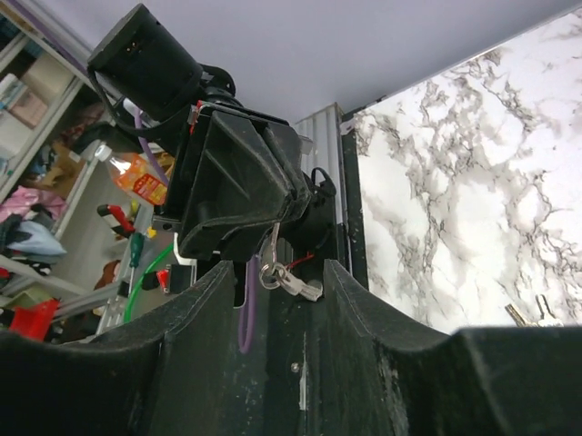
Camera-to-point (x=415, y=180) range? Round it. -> around 0.49 m
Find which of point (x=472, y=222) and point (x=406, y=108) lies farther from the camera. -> point (x=406, y=108)
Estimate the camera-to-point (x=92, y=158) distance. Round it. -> around 2.25 m
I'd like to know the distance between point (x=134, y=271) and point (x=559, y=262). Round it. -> around 0.76 m
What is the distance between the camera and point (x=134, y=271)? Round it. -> around 0.79 m
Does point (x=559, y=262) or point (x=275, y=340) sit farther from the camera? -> point (x=275, y=340)
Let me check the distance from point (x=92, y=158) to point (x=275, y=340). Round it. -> around 2.24 m
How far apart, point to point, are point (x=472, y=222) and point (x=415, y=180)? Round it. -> around 0.11 m
